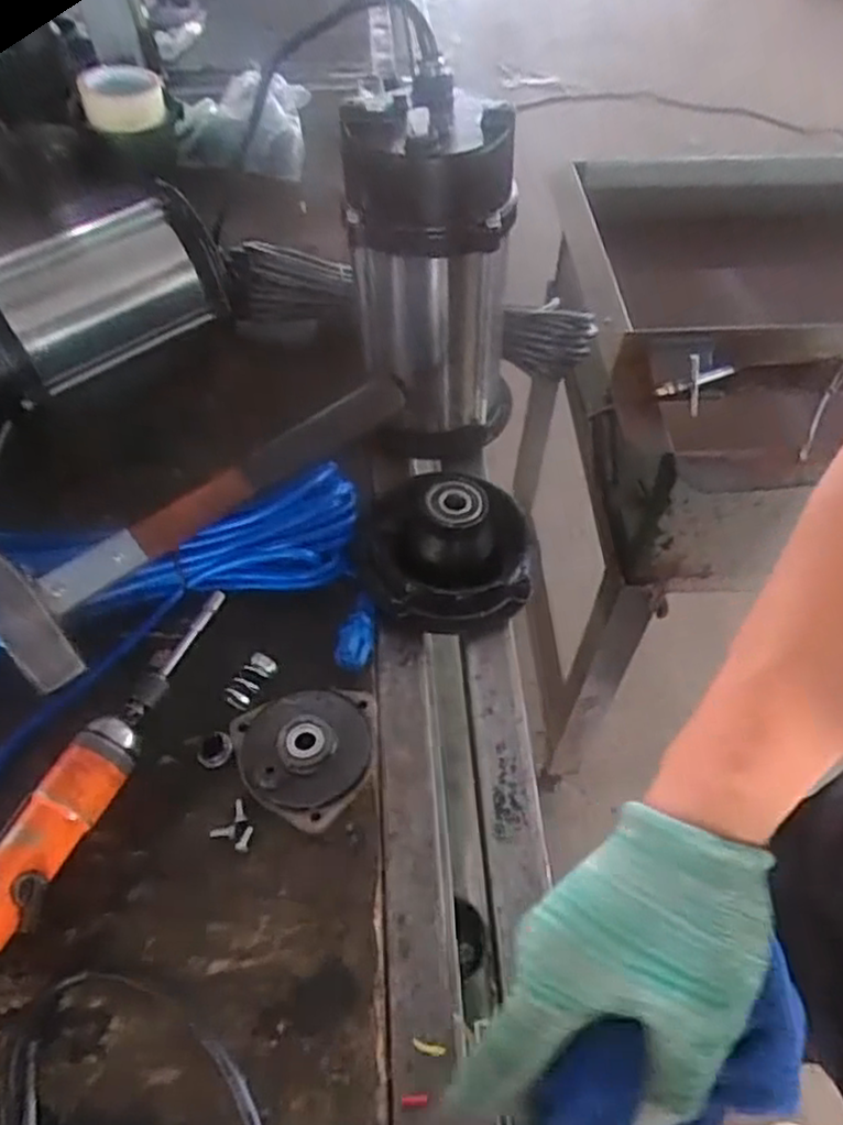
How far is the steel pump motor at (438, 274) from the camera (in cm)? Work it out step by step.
Edges: (403, 92), (418, 458)
Physical size ≈ 28.6 cm
Apparent size = sqrt((418 - 403)^2 + (458 - 92)^2) = 366 px
Focal length ≈ 780 px
Depth = focal length * physical size / apparent size = 780 * 28.6 / 366 = 61.0 cm
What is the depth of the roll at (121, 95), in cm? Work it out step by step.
Edges: (80, 99), (165, 100)
Physical size ≈ 10.1 cm
Apparent size = sqrt((165 - 80)^2 + (100 - 99)^2) = 85 px
Depth = focal length * physical size / apparent size = 780 * 10.1 / 85 = 92.7 cm
